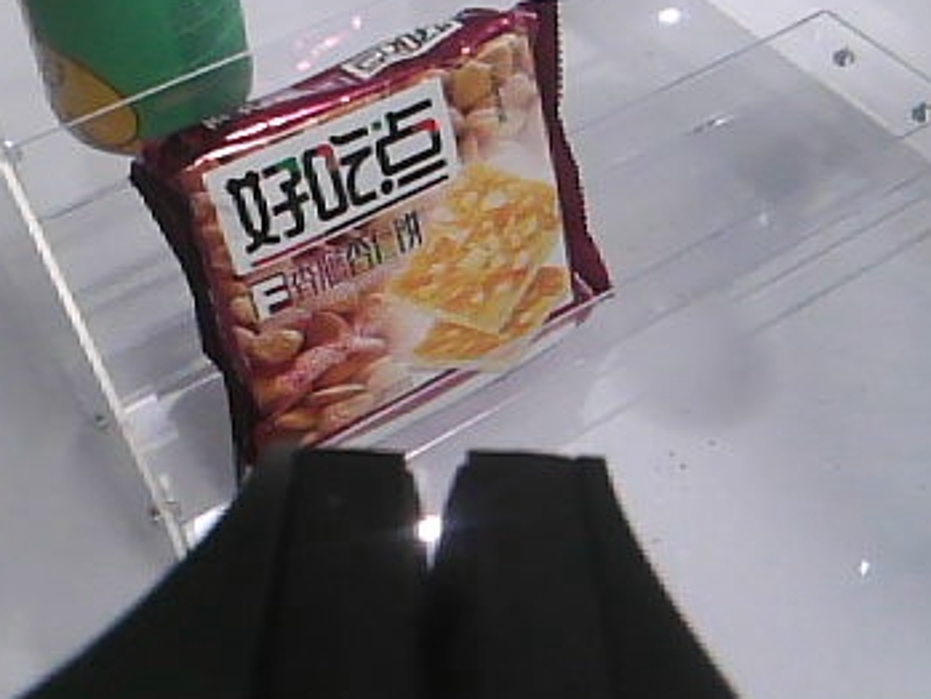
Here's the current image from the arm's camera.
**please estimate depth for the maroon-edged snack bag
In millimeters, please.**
403 millimeters

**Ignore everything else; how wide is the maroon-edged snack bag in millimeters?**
135 millimeters

